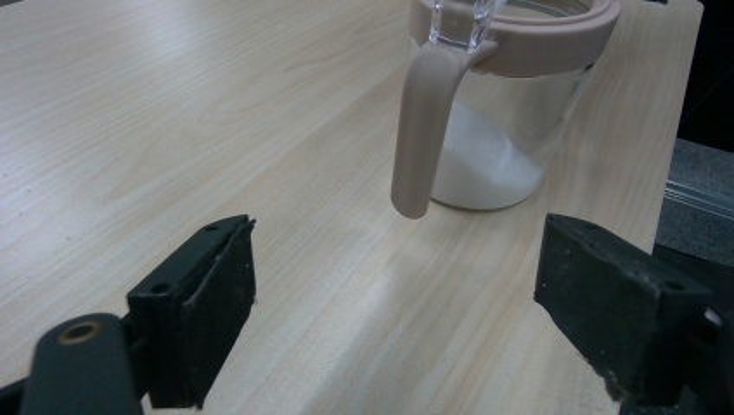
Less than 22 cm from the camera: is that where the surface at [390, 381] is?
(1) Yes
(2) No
(1) Yes
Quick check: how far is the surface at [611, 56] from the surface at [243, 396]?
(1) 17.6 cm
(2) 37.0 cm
(2) 37.0 cm
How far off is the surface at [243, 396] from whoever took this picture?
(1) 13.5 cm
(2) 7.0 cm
(1) 13.5 cm
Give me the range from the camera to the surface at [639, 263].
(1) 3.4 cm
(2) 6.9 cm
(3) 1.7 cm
(2) 6.9 cm
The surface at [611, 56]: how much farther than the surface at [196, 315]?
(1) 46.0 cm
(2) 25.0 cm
(2) 25.0 cm
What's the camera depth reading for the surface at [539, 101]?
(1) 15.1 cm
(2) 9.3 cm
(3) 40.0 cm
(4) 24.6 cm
(1) 15.1 cm
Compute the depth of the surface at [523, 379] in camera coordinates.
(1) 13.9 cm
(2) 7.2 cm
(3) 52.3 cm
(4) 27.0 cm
(1) 13.9 cm
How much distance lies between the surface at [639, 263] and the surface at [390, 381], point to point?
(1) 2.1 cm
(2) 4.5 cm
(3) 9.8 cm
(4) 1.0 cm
(3) 9.8 cm
